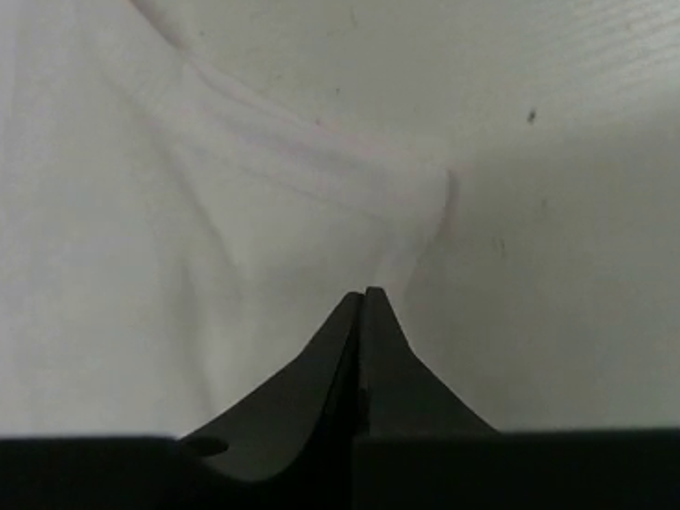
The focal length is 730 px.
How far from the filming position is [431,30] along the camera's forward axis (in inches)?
6.01

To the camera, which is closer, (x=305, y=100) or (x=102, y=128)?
(x=305, y=100)

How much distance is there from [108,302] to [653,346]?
5.63 inches

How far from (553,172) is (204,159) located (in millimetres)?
87

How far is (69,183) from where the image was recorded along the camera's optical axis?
20.6cm

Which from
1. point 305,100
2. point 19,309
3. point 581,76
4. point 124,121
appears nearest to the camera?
point 581,76

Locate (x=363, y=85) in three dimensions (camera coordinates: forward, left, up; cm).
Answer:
(16.2, -0.5, 3.8)

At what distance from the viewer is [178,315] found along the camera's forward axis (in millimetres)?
198

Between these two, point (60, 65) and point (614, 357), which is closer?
point (614, 357)

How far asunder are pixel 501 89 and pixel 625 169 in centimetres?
3.0

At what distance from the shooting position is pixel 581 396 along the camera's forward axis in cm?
15.5

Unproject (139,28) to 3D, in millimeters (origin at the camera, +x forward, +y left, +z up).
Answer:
(185, 51, 58)

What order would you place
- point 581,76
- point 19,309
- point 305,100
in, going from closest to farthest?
point 581,76, point 305,100, point 19,309

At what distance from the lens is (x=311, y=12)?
0.538ft

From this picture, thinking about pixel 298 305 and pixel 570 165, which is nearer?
pixel 570 165

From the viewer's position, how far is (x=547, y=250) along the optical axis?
151 mm

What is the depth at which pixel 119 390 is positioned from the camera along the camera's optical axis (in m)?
0.213

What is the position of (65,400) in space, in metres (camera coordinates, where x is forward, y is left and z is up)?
(0.223, 0.081, -0.043)

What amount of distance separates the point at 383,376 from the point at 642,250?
0.072 metres

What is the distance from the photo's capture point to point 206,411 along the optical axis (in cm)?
20.0

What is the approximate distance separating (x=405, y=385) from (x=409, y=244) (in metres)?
0.071

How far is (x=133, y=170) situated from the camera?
19.5 cm
